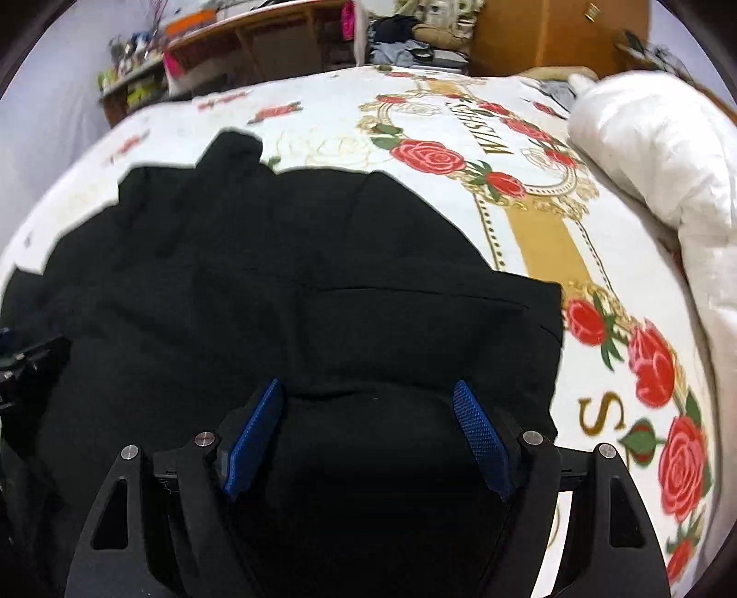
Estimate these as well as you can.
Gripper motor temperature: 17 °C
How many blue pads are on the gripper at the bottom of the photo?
There are two blue pads.
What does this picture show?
A black piece of cloth lies on a bed with a white, rose-printed cover, with black gripper jaws with blue pads in front of it and a cluttered room behind.
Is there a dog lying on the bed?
No, there isn't.
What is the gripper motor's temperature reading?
The gripper motor reads 17 °C.
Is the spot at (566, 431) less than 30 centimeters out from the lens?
yes
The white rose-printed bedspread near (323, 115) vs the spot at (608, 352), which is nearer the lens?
spot at (608, 352)
